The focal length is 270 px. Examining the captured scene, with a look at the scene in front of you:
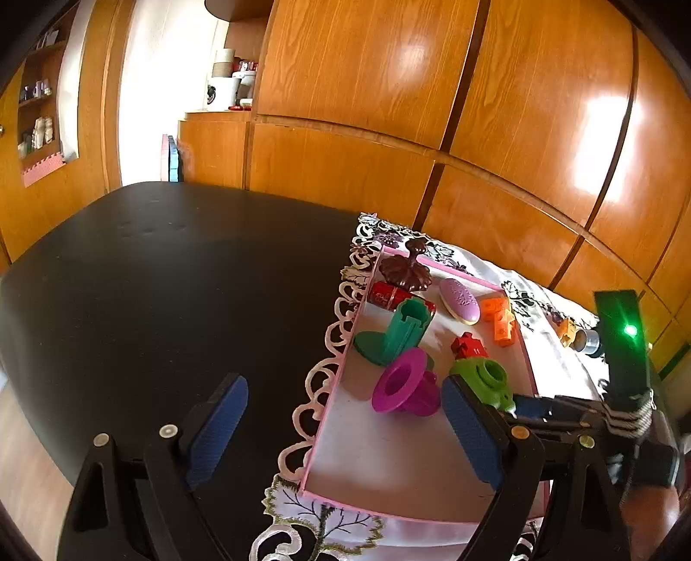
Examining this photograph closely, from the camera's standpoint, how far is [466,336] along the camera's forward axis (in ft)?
0.840

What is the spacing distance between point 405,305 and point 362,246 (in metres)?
0.197

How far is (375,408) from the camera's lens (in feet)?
0.610

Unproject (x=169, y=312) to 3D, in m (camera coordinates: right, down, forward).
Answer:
(-0.177, 0.011, 0.228)

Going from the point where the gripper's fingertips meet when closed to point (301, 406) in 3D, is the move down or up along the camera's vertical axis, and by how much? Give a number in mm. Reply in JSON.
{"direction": "down", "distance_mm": 44}

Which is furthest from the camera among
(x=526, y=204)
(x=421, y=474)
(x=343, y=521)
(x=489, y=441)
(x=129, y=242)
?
(x=526, y=204)

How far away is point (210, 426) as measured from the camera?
0.074 metres

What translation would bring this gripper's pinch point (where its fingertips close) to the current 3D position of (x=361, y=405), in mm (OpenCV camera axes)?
(14, 46, 64)

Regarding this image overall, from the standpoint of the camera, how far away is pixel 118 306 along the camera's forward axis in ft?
0.703

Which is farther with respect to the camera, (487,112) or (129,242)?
(487,112)

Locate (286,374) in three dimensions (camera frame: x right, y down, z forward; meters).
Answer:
(-0.046, 0.059, 0.207)

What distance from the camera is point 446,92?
332 mm

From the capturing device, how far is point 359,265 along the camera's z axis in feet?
1.131

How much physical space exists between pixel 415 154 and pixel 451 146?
0.073 metres

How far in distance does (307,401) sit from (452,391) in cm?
12.3

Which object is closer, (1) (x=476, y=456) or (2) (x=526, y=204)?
(1) (x=476, y=456)

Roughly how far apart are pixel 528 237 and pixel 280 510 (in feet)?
2.002

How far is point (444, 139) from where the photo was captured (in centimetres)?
39.1

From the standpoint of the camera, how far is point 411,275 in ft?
0.948

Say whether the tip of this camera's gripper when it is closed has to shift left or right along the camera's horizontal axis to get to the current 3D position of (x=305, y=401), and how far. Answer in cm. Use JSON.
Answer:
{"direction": "left", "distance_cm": 2.9}

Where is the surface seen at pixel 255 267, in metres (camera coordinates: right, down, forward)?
(-0.106, -0.041, 0.307)

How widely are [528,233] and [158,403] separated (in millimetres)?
652

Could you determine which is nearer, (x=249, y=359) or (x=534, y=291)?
(x=249, y=359)

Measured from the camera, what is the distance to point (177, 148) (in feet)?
1.786

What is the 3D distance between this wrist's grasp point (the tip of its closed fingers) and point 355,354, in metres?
0.101

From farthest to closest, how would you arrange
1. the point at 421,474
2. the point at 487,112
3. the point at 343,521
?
the point at 487,112, the point at 421,474, the point at 343,521

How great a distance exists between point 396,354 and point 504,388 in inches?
3.95
